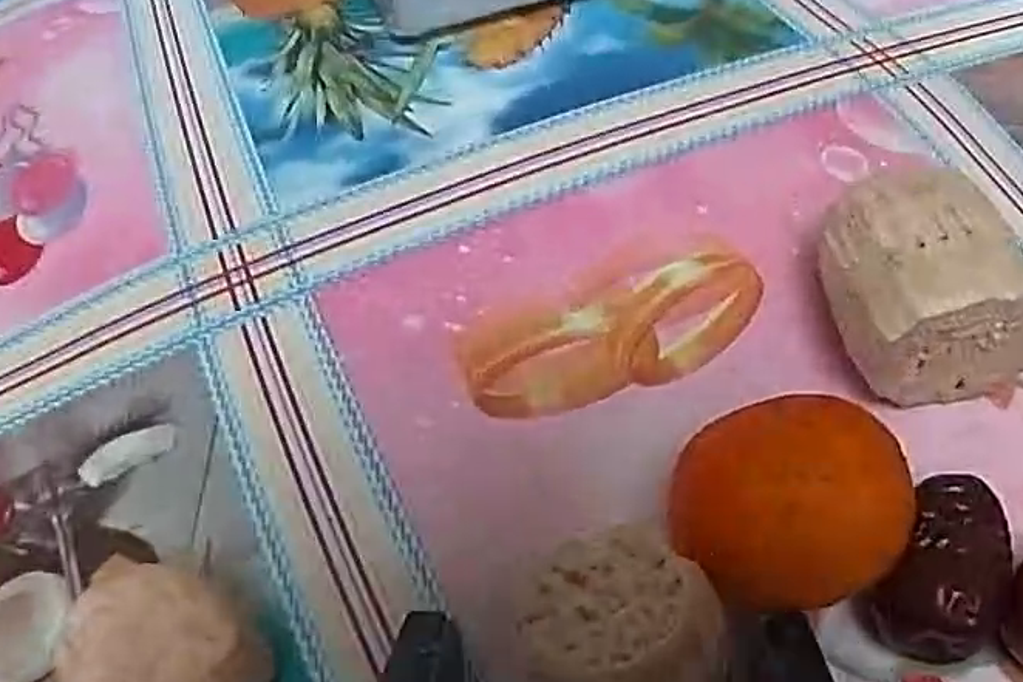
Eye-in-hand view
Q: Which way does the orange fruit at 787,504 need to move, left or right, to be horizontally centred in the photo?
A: left
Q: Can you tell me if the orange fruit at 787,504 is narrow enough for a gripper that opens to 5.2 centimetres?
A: yep
